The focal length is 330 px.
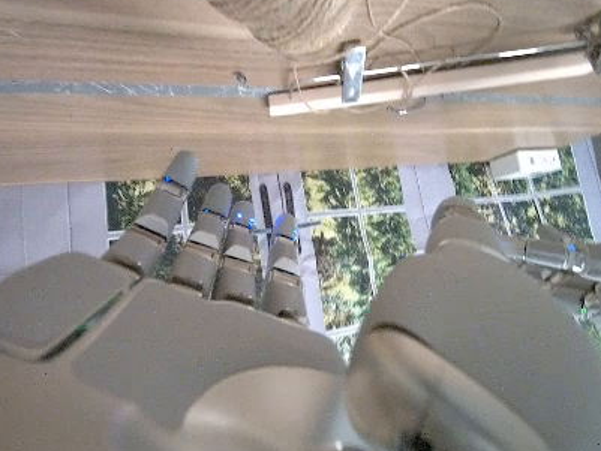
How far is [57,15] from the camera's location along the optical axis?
8.03 inches

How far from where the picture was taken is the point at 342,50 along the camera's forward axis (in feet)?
0.981

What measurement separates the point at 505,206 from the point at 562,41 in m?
0.553

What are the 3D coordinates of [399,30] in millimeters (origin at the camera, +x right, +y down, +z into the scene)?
(83, -153, 287)

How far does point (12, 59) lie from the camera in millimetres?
231

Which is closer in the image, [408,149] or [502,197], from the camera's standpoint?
[408,149]

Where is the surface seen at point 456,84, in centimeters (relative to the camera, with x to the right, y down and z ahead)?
(17.6, -14.9, 39.1)

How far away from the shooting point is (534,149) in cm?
79.6

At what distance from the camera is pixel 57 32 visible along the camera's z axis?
216 mm

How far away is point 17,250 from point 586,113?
36.85 inches

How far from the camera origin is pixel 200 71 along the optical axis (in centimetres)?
28.8

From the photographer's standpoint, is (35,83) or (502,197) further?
(502,197)

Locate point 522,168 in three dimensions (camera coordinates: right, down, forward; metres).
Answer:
(0.492, -0.118, 0.774)

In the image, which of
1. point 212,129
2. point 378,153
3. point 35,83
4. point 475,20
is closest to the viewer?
point 35,83

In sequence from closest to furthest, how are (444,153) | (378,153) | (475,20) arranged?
1. (475,20)
2. (378,153)
3. (444,153)

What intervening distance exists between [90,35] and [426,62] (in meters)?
0.301

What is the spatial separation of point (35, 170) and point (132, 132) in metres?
0.166

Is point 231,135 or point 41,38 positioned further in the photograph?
point 231,135

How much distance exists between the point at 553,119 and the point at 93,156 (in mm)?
740

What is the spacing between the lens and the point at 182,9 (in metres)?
0.220

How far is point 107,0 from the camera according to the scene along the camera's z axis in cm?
20.2

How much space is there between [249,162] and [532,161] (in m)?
0.659

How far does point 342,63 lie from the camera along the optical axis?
0.314m
